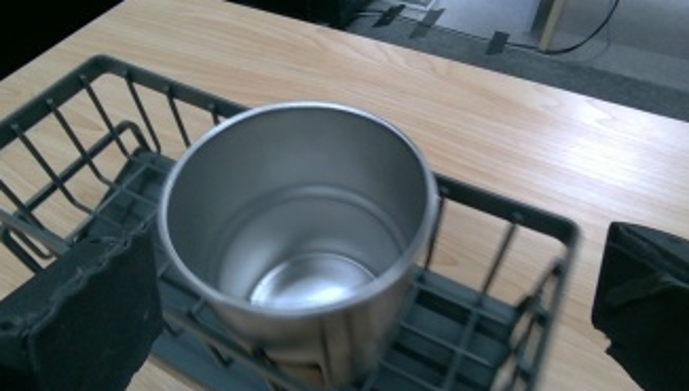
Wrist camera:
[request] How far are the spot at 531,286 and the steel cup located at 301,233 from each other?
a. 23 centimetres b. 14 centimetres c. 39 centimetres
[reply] b
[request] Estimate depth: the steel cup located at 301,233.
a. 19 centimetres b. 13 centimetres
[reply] a
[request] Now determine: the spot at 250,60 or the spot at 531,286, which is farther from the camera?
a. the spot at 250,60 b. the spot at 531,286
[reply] a
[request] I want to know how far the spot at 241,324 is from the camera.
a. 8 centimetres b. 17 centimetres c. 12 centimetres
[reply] c
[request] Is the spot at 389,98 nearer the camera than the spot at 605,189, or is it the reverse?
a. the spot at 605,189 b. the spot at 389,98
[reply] a
